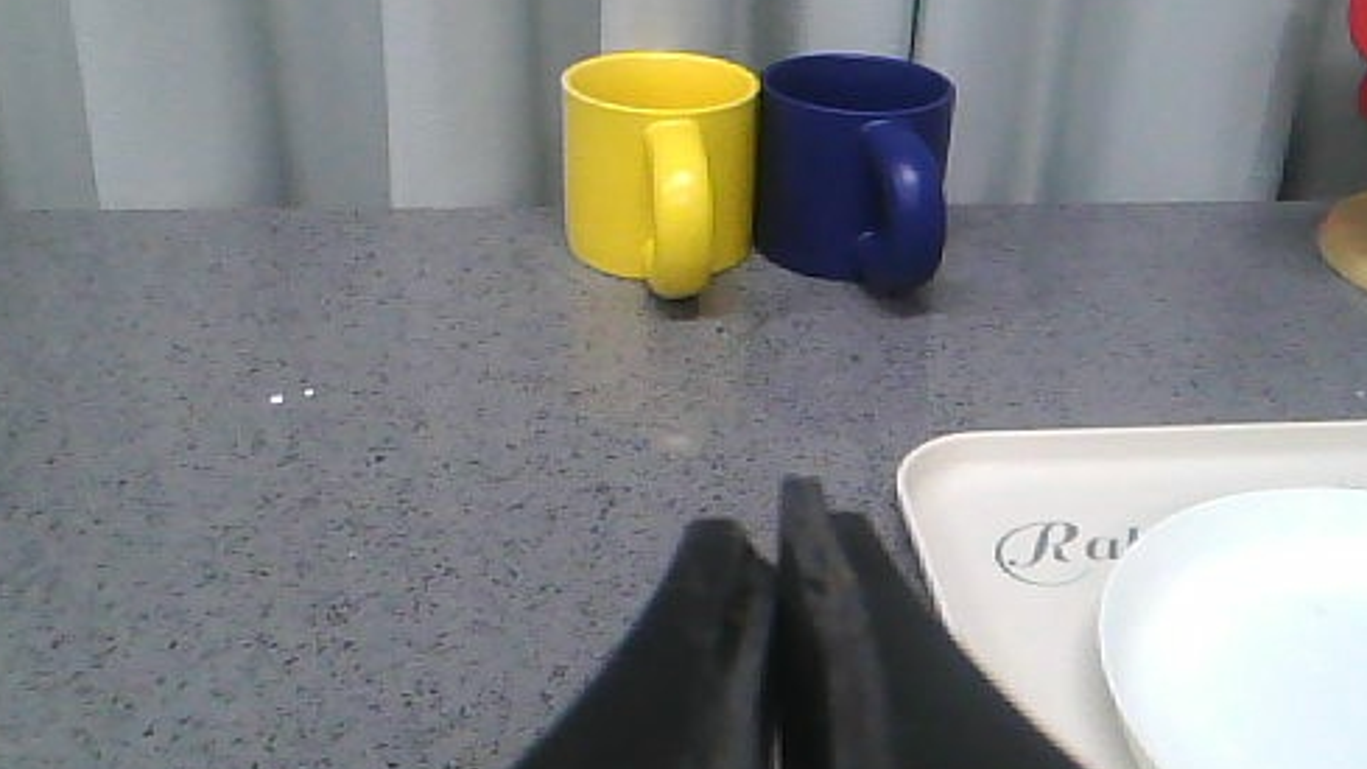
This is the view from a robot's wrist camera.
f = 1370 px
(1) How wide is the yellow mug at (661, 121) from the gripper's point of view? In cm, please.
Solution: 8.4 cm.
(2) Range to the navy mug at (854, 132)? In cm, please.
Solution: 58.1 cm.
